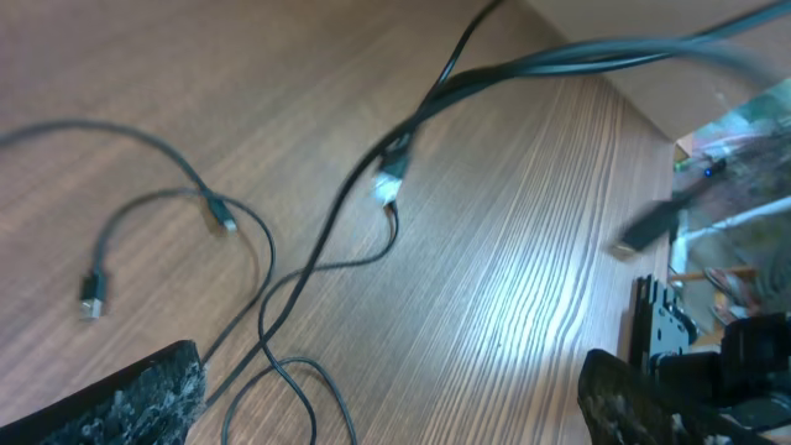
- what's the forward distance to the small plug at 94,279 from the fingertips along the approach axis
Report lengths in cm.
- 15.3 cm
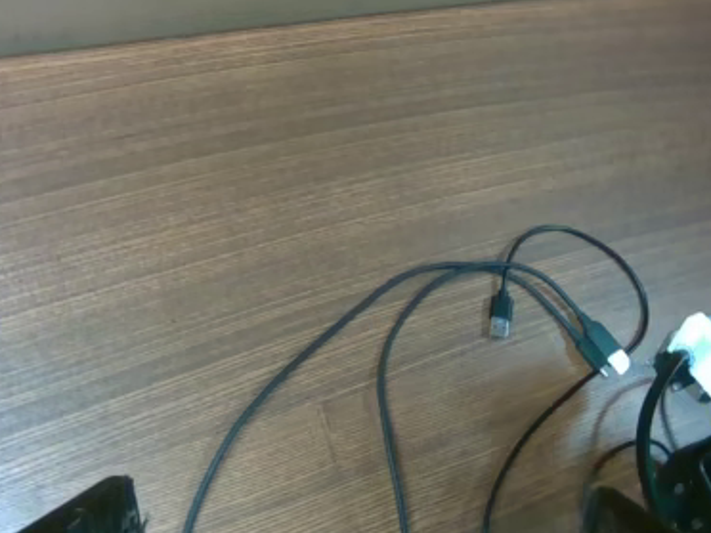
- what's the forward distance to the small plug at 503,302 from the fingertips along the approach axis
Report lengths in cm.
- 31.7 cm
